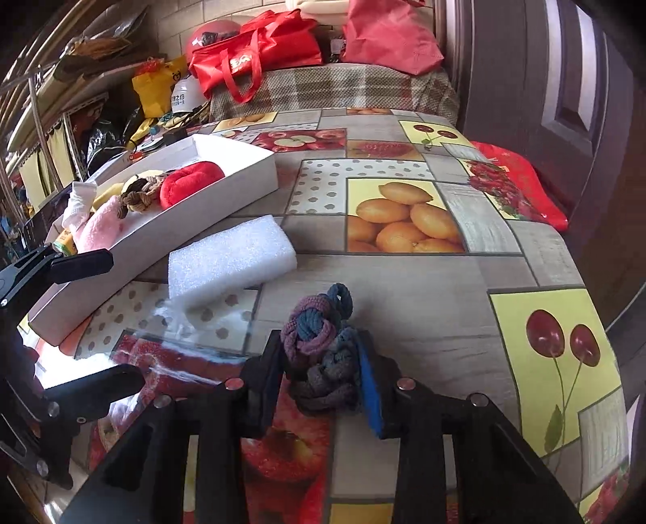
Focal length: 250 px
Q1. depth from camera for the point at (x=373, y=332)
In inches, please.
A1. 5.4

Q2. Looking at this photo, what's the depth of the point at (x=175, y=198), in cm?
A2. 18.5

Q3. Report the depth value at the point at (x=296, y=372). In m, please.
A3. 0.103

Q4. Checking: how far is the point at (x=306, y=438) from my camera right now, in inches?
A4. 3.9

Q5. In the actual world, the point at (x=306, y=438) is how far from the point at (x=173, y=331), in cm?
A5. 11.0

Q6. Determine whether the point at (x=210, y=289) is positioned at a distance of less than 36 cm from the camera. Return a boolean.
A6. true

